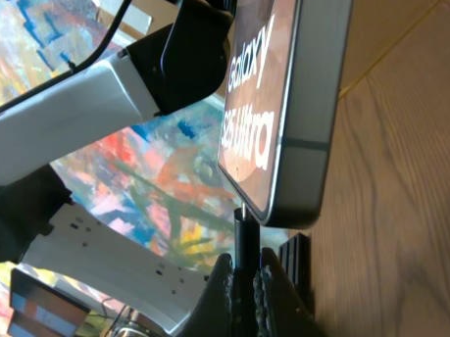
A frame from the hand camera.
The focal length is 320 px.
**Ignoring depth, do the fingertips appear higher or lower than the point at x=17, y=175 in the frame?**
lower

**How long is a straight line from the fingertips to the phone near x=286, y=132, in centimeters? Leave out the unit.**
6.2

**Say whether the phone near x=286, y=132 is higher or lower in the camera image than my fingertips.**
higher

